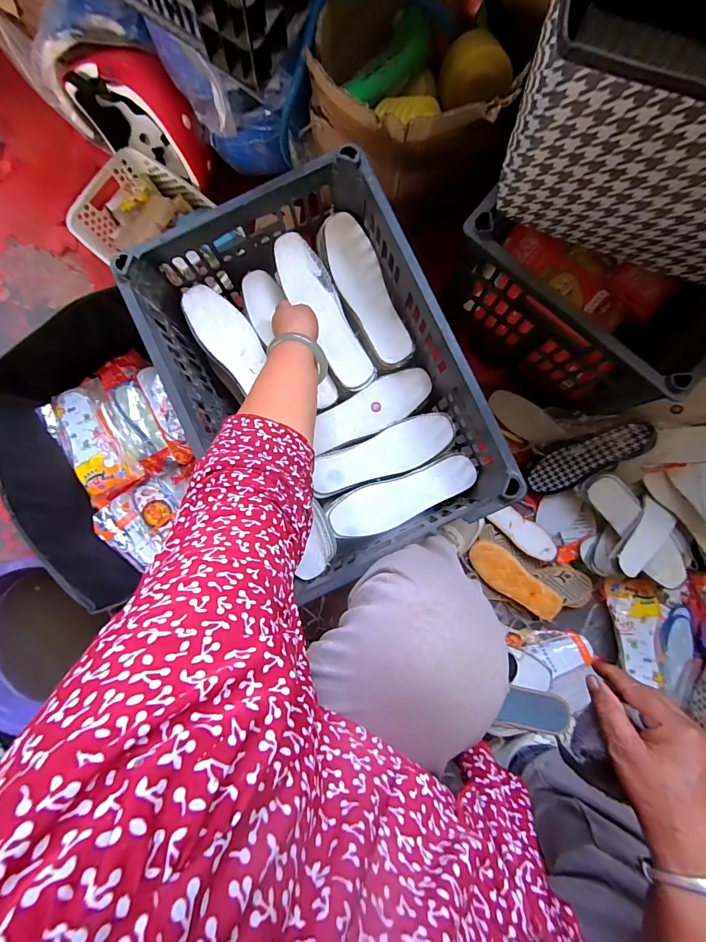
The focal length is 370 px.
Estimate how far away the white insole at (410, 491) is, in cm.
54.1
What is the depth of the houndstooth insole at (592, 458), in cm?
62.8
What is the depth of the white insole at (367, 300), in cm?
54.0
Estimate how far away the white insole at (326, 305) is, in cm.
54.6
